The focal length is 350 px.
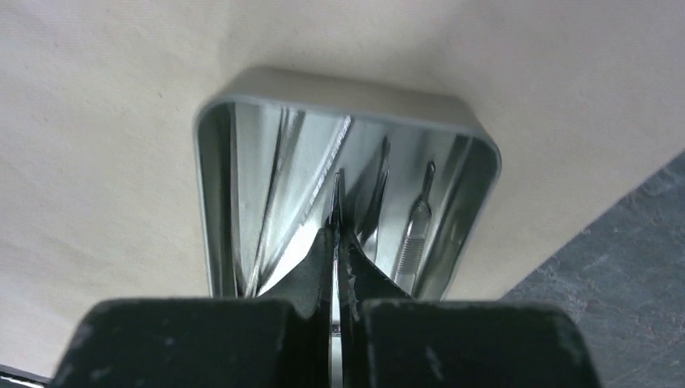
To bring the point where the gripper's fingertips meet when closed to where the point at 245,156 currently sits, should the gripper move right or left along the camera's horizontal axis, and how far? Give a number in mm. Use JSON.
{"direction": "left", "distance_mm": 34}

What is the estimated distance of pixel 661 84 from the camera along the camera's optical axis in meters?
0.11

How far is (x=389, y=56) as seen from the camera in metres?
0.11

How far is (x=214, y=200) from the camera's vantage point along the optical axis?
12.5 centimetres

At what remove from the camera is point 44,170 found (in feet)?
0.46

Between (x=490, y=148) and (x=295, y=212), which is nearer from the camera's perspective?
(x=490, y=148)

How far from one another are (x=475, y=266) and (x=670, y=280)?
0.09m

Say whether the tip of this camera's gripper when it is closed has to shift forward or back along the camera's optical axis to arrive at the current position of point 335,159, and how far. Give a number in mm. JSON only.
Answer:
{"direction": "back", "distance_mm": 20}

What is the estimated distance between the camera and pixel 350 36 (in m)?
0.10

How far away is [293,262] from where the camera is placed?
160mm

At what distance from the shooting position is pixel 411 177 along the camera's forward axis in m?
0.13

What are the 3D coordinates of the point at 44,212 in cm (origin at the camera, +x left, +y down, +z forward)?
(13.2, 0.8, 15.4)

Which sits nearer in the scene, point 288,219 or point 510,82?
point 510,82

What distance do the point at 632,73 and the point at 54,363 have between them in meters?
0.34

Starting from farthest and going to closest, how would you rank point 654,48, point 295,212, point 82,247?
point 82,247 > point 295,212 > point 654,48

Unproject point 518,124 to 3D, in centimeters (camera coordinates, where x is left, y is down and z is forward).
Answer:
(-6.0, -2.4, 11.7)

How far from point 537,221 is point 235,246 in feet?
0.41

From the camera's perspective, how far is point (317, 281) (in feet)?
0.29

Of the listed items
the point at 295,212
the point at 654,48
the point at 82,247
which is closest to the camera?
the point at 654,48

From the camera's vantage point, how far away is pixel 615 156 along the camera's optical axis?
0.396 feet

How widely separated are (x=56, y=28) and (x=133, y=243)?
0.305 ft

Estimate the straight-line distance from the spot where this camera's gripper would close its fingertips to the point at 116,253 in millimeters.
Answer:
109

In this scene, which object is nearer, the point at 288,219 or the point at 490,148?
the point at 490,148

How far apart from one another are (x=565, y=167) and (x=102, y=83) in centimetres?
16.5

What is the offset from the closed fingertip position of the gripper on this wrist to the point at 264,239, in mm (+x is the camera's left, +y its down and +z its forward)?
(32, 3, 3)

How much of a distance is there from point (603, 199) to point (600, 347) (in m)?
0.11

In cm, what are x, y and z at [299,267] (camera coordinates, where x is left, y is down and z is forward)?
(1.2, 2.0, 9.8)
